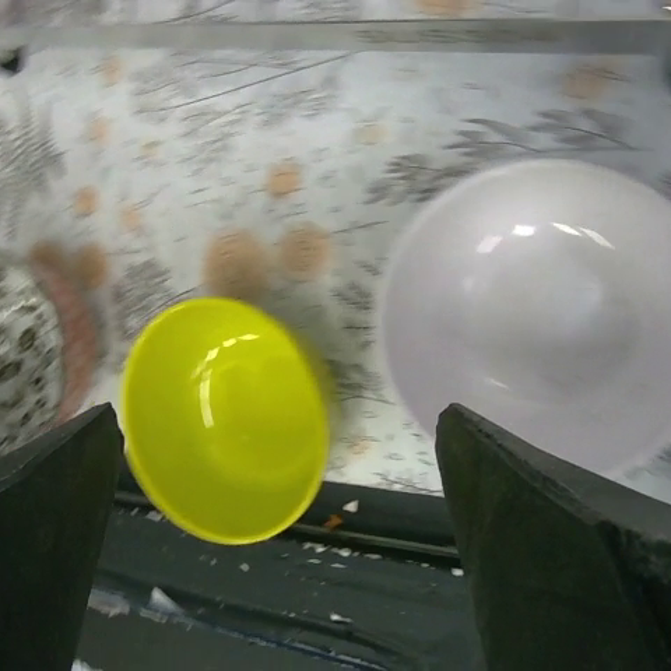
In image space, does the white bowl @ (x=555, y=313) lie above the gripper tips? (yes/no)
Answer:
yes
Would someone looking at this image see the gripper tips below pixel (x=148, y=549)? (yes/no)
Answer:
no
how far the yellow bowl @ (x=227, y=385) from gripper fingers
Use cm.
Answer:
roughly 17.4 centimetres
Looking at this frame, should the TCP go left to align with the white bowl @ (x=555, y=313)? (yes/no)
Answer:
no
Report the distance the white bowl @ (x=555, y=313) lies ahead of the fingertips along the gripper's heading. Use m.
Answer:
roughly 0.086 metres
